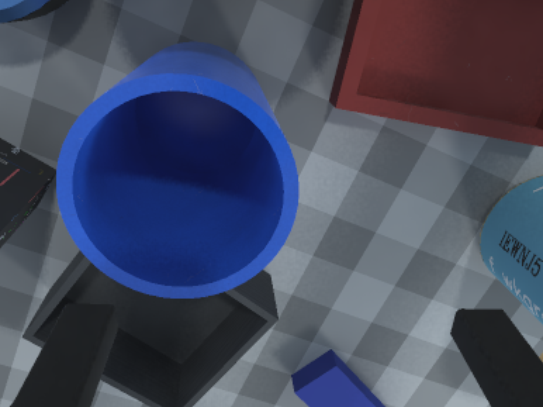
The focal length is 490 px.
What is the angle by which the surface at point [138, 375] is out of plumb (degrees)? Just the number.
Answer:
0
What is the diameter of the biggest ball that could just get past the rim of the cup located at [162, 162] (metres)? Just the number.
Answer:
0.058
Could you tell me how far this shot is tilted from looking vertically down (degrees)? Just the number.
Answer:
23
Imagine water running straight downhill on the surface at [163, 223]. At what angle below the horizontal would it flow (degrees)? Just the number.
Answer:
90
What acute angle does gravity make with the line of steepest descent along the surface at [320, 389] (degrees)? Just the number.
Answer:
90
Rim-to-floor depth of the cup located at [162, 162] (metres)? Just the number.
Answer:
0.102
